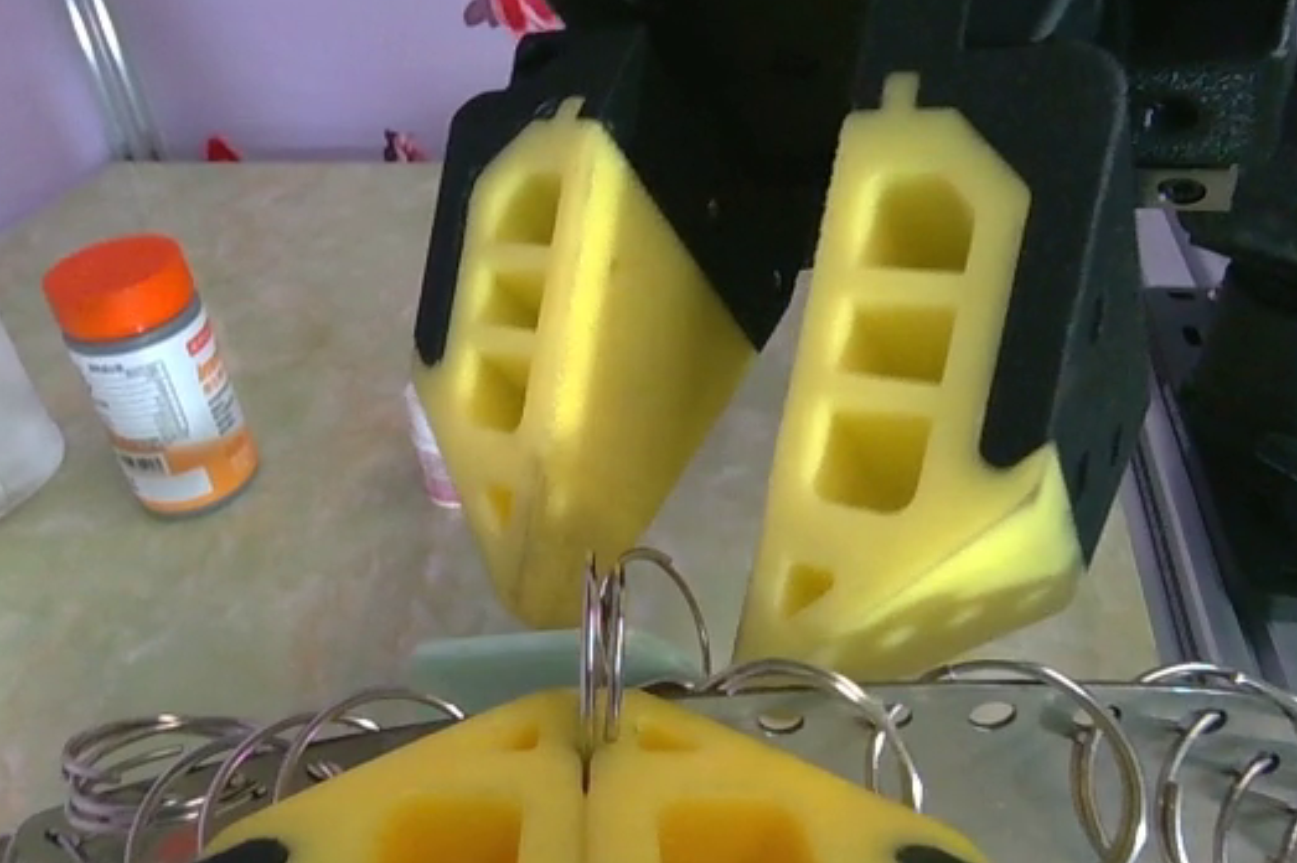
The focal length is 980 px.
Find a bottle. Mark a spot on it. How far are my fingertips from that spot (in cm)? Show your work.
Where the fingertips would meet: at (586, 680), depth ≈ 9.5 cm
Bottle: at (125, 303), depth ≈ 35.6 cm
Forward = object depth − fingertip depth = 35.6 − 9.5 = 26.1 cm
Right of the fingertips ≈ -16.6 cm
Down from the fingertips ≈ -5.6 cm
Total distance = √(forward² + right² + down²) = √(26.1² + (-16.6)² + (-5.6)²) = 31.4 cm
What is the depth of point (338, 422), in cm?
45.7
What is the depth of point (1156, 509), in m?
0.356
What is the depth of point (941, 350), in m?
0.097
